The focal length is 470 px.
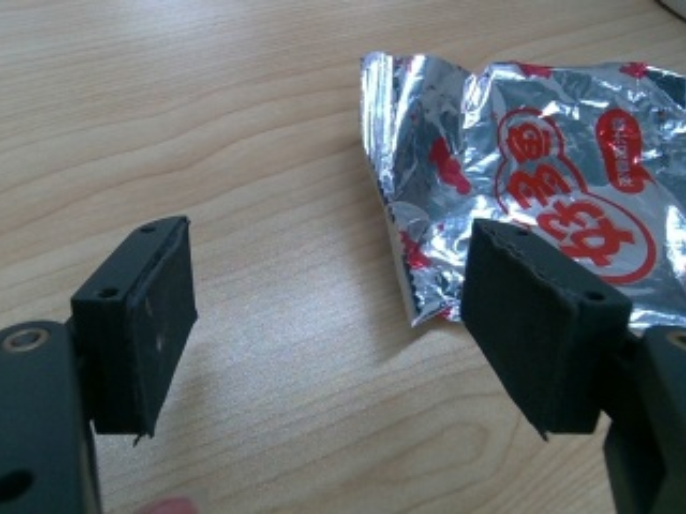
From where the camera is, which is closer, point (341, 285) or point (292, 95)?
point (341, 285)

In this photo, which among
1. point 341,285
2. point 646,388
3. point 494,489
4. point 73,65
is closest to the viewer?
point 646,388

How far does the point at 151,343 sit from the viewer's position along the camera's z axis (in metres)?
0.078

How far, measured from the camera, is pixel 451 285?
14.4 cm

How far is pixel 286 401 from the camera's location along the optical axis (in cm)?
12.3

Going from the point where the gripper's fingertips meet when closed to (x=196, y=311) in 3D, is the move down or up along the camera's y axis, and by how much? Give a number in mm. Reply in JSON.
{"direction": "down", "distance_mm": 20}

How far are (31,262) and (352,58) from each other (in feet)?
0.478

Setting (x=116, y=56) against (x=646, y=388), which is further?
(x=116, y=56)

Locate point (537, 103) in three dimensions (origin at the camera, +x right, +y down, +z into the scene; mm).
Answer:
(70, -56, 176)

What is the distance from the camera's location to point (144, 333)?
74 mm

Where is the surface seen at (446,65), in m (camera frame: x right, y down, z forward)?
(0.035, -0.066, 0.163)

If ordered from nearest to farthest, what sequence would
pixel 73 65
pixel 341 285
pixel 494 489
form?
pixel 494 489 < pixel 341 285 < pixel 73 65

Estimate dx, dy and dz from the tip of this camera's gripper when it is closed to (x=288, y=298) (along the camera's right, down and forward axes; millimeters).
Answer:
(-11, 17, 30)

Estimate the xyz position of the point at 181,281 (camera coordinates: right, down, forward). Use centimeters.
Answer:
(-3.5, 0.5, 9.6)

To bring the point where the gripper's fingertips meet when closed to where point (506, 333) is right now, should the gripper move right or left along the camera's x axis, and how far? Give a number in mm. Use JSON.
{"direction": "right", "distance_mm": 37}

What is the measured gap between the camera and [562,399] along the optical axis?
79 millimetres

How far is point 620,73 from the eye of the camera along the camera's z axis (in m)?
0.183

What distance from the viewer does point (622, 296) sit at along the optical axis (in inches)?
3.00

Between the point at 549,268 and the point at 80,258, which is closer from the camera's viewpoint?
the point at 549,268

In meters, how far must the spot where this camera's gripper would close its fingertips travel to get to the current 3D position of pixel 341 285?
0.039

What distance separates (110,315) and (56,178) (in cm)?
10.1

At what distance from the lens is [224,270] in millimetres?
139

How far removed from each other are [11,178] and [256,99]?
89 mm

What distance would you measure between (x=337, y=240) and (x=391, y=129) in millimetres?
39

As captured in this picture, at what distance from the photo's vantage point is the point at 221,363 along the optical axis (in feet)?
0.411

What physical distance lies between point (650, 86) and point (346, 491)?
7.06 inches

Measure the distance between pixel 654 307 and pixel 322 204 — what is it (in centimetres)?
10.8
